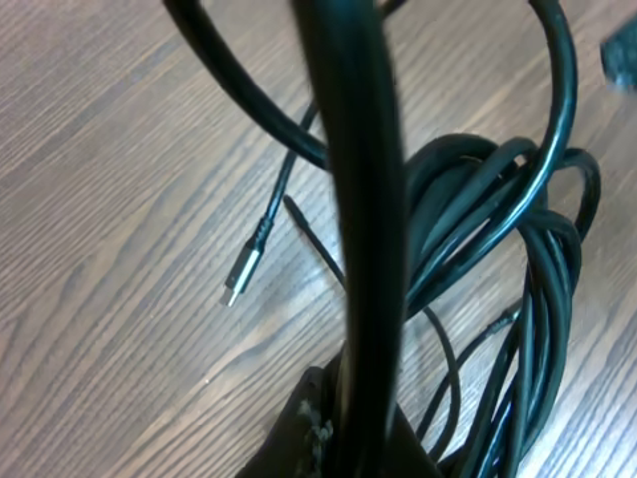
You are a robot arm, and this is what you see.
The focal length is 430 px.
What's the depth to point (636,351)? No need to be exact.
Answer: approximately 27 centimeters
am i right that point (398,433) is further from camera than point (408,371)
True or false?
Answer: false
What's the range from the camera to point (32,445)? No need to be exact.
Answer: approximately 29 centimeters
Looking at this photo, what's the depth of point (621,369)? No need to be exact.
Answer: approximately 27 centimeters
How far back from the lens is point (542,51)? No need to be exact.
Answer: approximately 32 centimeters
